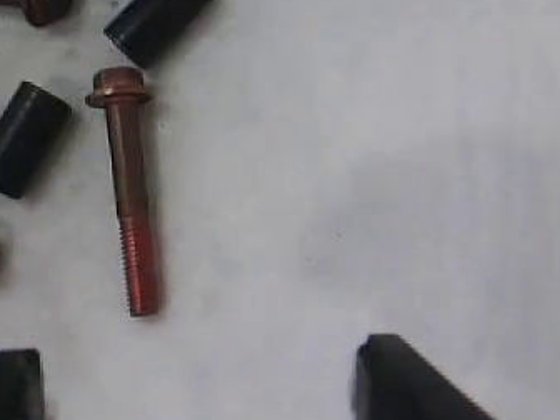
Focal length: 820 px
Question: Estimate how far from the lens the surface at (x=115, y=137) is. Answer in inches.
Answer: Close to 9.5 in.

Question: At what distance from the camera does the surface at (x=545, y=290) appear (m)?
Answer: Roughly 0.220 m from the viewpoint.

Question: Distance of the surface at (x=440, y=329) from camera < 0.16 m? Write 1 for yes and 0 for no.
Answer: 0

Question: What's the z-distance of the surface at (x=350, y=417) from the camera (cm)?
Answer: I'd estimate 22.5 cm.

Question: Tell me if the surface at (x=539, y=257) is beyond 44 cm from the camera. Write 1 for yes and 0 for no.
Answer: 0

